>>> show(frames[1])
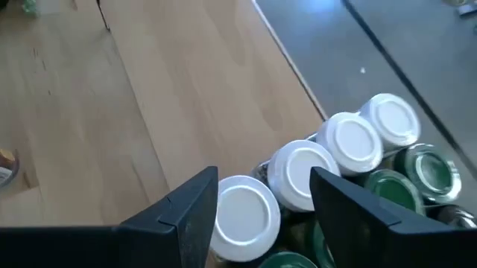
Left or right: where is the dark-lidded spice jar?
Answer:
Right.
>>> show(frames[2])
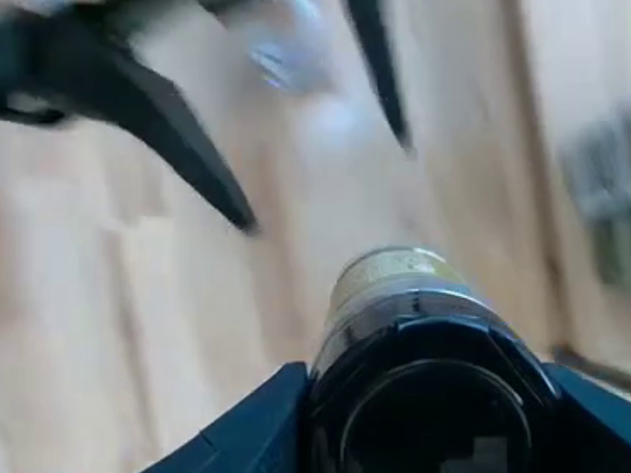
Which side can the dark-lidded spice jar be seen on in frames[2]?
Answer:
Right.
